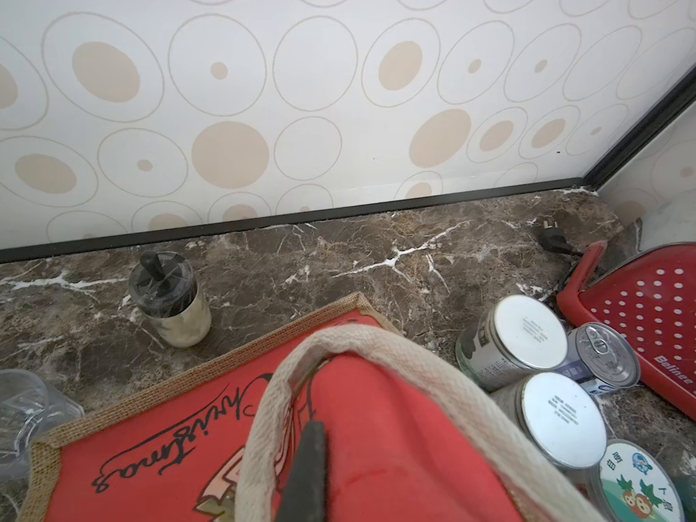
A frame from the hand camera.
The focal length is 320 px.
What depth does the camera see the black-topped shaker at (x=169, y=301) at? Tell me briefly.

Somewhere near 30.3cm.

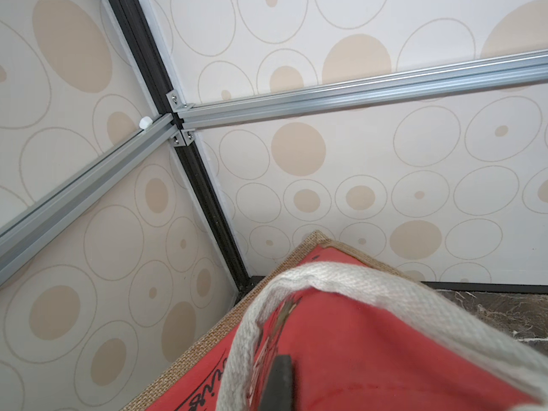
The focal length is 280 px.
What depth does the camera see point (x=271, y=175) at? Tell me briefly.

Somewhere near 58.9cm.

